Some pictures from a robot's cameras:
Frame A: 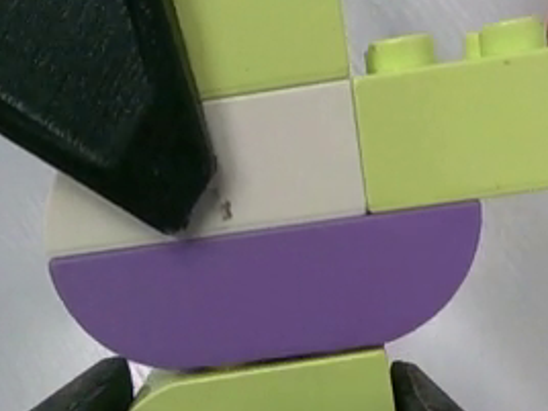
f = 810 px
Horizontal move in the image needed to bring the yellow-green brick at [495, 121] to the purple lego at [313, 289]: left.
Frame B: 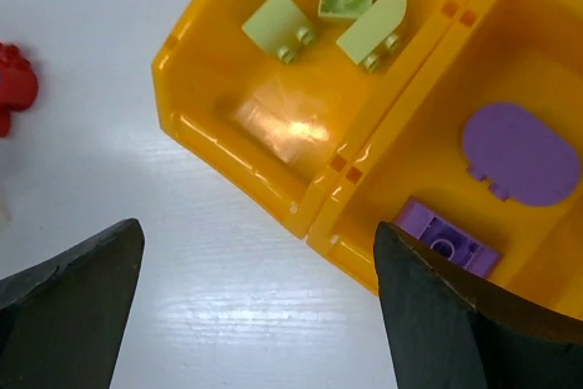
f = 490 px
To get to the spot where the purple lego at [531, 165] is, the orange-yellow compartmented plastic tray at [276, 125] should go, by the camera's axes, 5.2 inches to the right, 1.1 inches down and 2.9 inches back.
